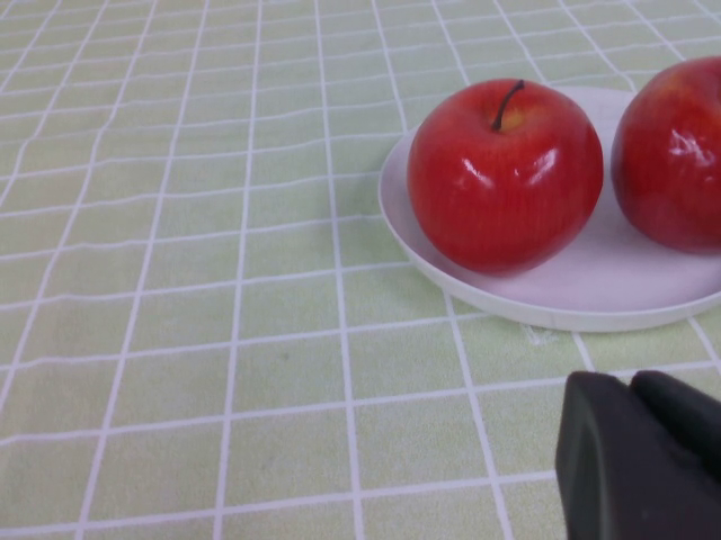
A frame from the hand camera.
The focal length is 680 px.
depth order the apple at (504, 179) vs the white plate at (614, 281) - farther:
The white plate.
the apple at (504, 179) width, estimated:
8.0 cm.
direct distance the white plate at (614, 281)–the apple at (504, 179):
8.0 cm.
